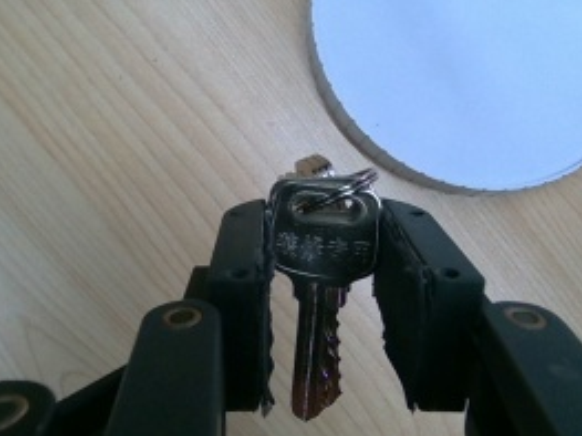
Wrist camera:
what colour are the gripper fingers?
Black
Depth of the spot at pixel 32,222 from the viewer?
22.0 cm, roughly.
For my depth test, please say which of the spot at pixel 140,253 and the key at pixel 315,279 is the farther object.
That would be the spot at pixel 140,253.
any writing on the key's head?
Yes, there are characters stamped on it.
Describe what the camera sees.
A two-finger gripper is holding metal keys joined by a ring, with the toothed blade pointing toward the bottom of the view. Behind them is a light wood-grain surface, with part of a pale blue round object at the top right.
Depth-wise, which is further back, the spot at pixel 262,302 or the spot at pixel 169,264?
That would be the spot at pixel 169,264.
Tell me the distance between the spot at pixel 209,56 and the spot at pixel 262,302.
About 18.4 cm.
